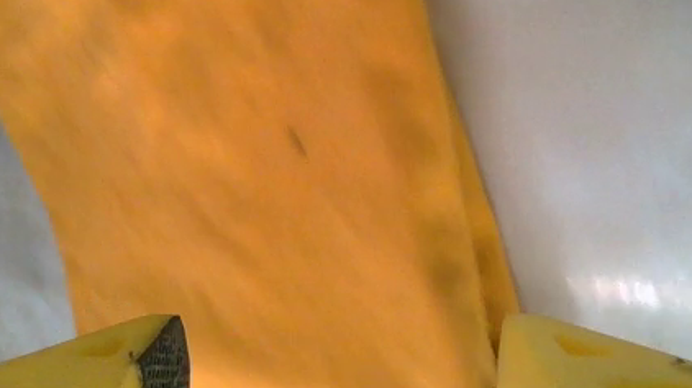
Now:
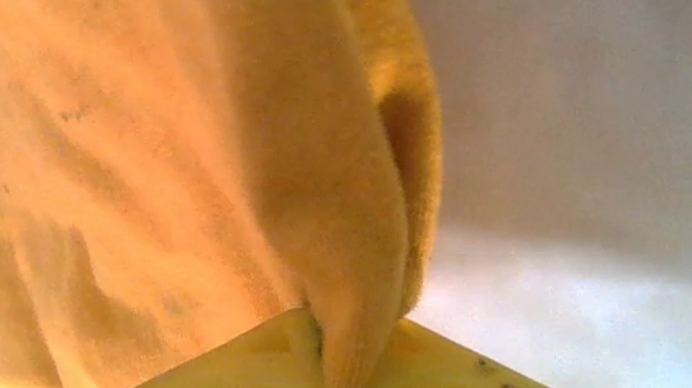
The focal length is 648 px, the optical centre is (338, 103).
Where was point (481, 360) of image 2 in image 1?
on the gripper
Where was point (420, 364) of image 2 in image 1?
on the gripper
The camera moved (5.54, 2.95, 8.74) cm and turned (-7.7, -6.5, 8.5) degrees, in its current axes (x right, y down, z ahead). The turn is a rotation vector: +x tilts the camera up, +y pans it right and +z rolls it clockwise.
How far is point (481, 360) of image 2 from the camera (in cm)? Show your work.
In image 1: it moves with the camera, so can't triangulate
Depth by eye ≈ 7.5 cm
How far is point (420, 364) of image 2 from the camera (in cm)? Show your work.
In image 1: it moves with the camera, so can't triangulate
Depth by eye ≈ 7.4 cm
